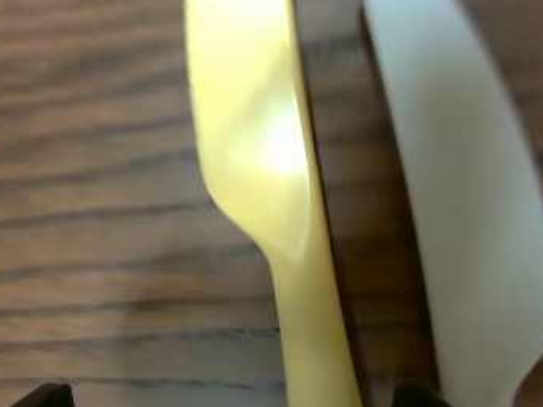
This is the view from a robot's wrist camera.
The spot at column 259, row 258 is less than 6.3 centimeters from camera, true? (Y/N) N
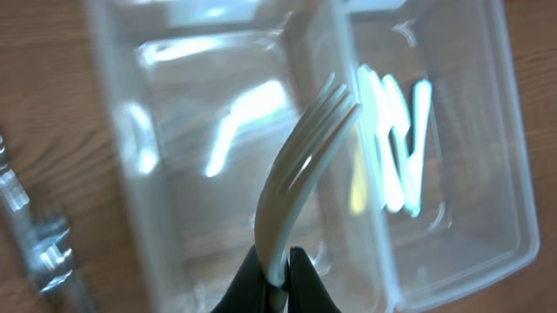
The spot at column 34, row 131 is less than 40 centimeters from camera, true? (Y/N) Y
